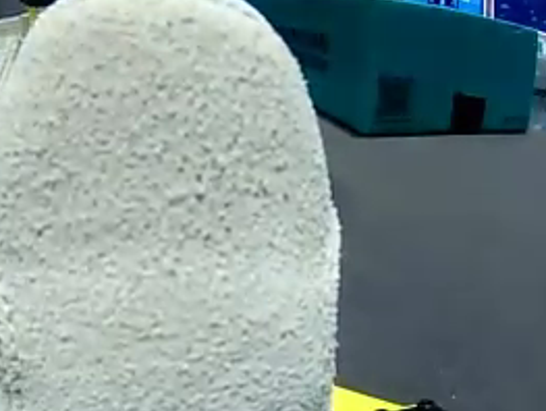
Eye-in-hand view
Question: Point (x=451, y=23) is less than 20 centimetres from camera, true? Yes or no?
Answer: No.

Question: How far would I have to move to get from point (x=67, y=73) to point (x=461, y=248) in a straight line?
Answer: 25.4 centimetres.

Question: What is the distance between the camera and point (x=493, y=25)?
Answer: 44.9 centimetres.

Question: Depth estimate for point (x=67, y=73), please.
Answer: 5.3 centimetres.

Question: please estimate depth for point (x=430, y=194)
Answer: 32.6 centimetres.

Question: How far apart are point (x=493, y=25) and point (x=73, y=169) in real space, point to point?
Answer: 53.7 centimetres.

